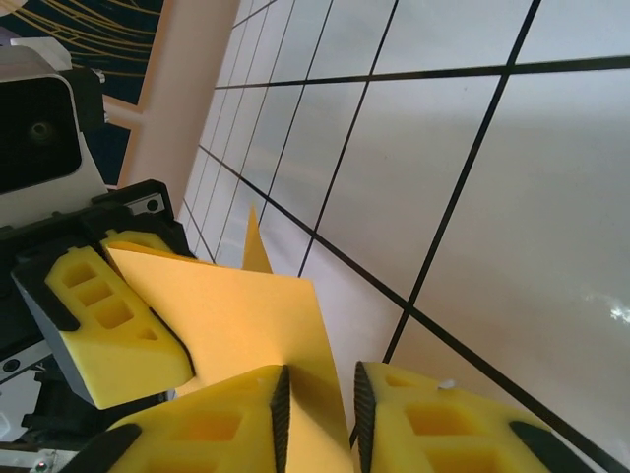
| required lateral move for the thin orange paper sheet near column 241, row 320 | left |
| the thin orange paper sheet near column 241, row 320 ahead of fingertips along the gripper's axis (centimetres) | 1.1 |
